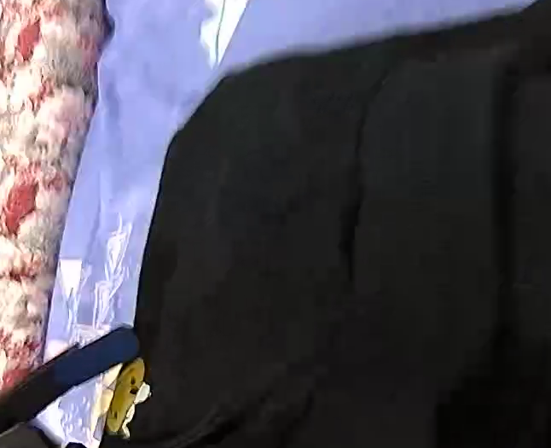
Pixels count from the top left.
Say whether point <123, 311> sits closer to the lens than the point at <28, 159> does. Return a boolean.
true
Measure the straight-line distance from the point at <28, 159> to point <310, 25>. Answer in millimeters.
582mm
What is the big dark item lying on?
The black cloth item is lying on a blue printed fabric.
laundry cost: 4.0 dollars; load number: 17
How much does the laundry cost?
4.0 dollars
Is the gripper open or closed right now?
Can't tell from this view
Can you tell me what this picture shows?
A black piece of clothing or cloth is spread on a blue printed fabric, with a fluffy red, pink and white textile along the left and part of a gripper at the lower left.
